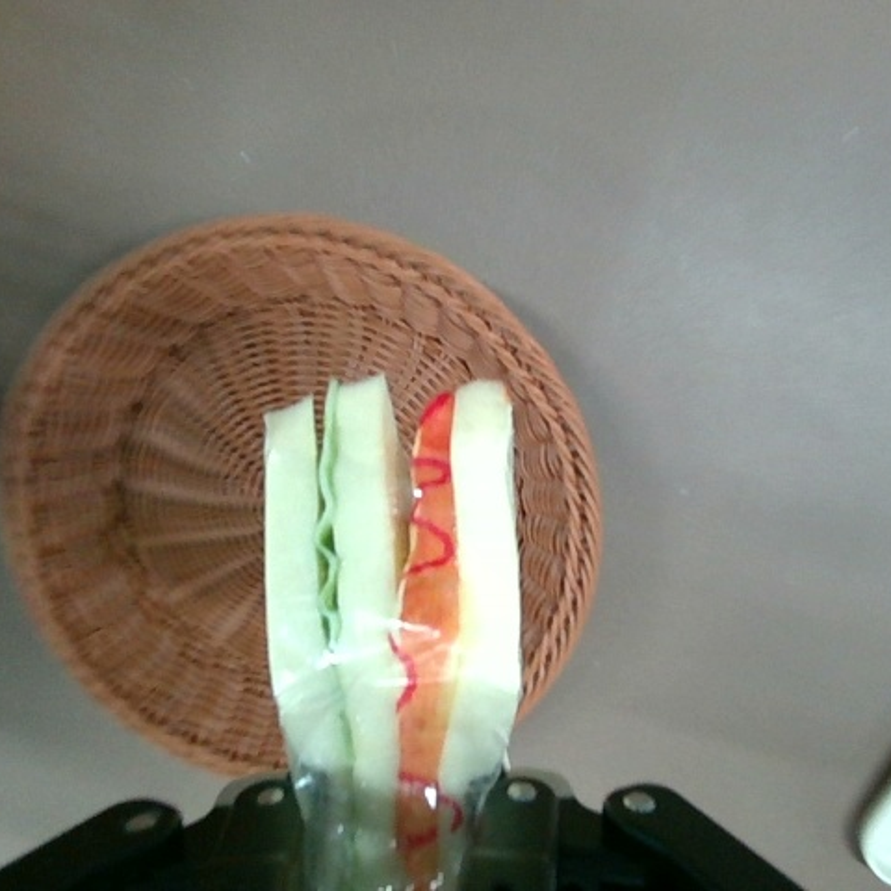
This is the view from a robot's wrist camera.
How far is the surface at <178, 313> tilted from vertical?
41°
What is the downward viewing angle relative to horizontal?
76°
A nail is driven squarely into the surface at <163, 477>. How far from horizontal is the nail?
89°
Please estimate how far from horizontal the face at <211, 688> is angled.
54°
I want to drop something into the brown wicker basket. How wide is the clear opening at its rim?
26.3 centimeters
